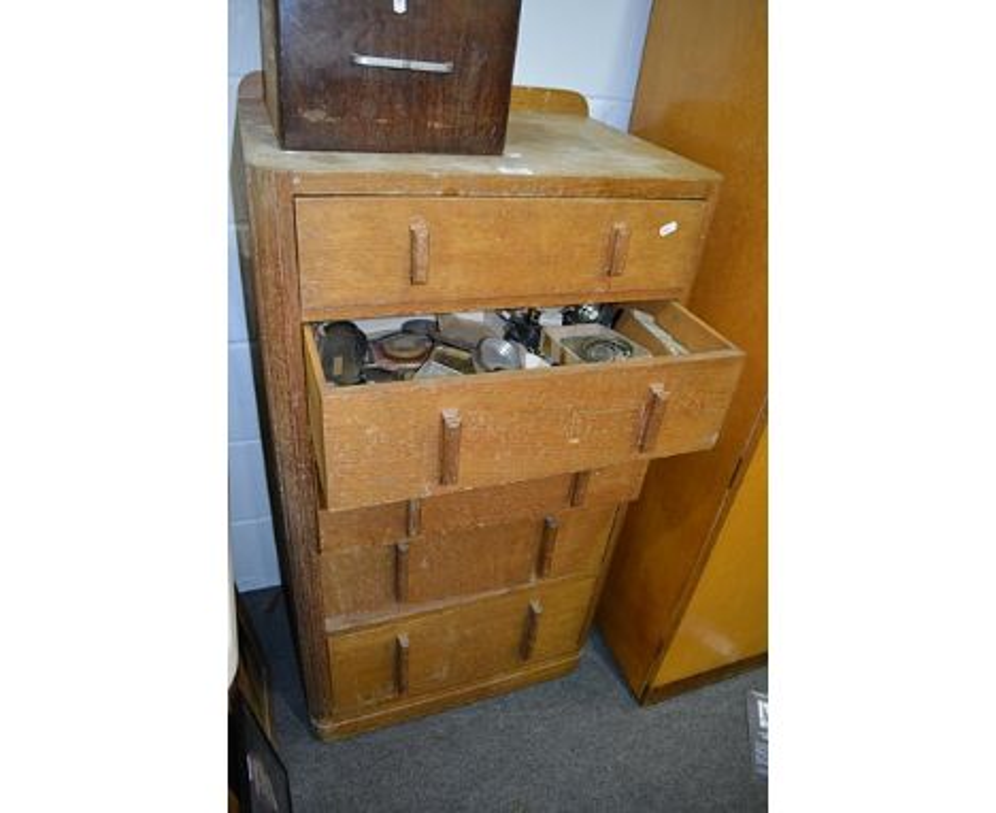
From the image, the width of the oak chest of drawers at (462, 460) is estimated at 0.81 metres.
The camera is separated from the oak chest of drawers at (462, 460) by 1.30 metres.
